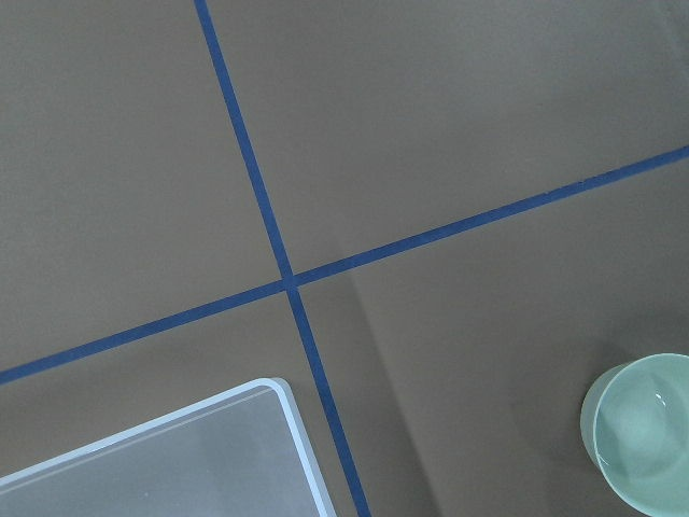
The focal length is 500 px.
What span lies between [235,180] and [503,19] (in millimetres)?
280

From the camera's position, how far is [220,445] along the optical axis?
39.9 cm

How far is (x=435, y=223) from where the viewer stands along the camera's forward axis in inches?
16.79

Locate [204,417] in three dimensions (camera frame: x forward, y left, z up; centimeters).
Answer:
(40.2, 11.3, -12.5)

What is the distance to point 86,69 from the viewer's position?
17.23 inches

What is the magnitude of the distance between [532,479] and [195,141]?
1.297 ft

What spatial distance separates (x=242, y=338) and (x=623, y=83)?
0.401m

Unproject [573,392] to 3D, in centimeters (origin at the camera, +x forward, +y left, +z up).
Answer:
(41.1, -18.7, -10.8)

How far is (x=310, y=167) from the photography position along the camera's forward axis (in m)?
0.431

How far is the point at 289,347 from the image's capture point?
41.1 cm

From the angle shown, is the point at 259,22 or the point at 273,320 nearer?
the point at 273,320

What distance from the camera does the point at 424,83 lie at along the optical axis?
442mm

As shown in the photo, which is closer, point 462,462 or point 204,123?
point 462,462

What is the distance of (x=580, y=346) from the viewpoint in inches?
16.35

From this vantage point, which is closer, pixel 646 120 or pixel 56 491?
pixel 56 491

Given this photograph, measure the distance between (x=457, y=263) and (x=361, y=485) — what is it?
196 mm

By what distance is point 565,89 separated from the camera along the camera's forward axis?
0.443 meters

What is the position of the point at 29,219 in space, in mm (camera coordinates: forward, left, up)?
(420, 265, 36)

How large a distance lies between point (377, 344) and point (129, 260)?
0.713 ft

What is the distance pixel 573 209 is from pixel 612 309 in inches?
3.55

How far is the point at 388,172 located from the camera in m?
0.431
